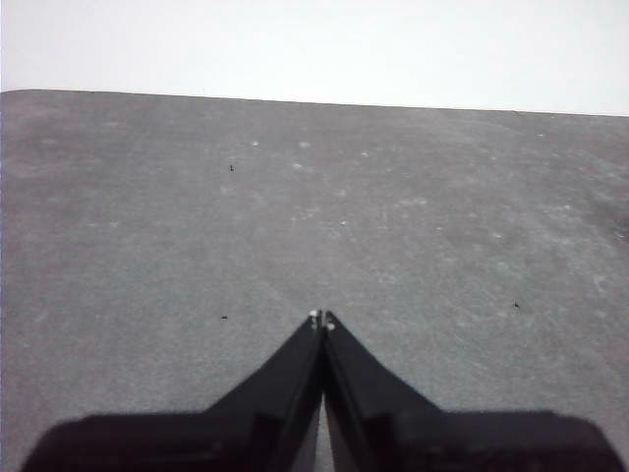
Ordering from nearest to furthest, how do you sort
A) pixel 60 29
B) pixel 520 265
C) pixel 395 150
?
pixel 520 265 → pixel 395 150 → pixel 60 29

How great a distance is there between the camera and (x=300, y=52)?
731 mm

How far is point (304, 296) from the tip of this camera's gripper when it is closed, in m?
0.206

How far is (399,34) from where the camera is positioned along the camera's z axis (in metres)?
0.740

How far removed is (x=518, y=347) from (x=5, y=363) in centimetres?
32.7

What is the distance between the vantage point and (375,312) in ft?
1.079

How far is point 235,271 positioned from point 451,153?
400mm

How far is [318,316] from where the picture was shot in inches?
5.03

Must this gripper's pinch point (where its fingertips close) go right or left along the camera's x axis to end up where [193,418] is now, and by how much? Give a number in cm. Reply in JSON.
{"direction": "left", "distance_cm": 1.6}

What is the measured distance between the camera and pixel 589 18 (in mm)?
768

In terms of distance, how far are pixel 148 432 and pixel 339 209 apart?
1.344ft

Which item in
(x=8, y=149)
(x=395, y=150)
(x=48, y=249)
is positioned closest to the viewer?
(x=48, y=249)

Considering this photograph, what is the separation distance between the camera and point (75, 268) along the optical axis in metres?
0.341

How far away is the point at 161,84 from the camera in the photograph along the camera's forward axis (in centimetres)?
72.6

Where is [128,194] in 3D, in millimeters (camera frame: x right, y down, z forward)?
(-192, -42, 445)

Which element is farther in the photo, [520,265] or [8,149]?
[8,149]

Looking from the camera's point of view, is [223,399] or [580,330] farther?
[580,330]

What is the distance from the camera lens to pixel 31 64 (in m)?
0.683

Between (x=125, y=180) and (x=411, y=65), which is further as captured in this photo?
(x=411, y=65)

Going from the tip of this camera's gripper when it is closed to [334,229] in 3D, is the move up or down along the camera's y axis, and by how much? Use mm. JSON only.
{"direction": "up", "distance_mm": 34}

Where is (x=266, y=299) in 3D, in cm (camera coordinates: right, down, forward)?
(-4.1, 4.7, 33.0)

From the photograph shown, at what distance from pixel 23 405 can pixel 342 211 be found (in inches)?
11.99

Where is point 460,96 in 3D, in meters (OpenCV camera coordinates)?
(0.253, -0.255, 0.816)

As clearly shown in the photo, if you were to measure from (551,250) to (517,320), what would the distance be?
128 mm

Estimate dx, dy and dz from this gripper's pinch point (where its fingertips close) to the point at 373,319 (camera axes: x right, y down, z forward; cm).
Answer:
(3.8, 3.3, 19.0)

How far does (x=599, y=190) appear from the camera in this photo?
0.567 metres

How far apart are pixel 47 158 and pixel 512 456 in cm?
56.3
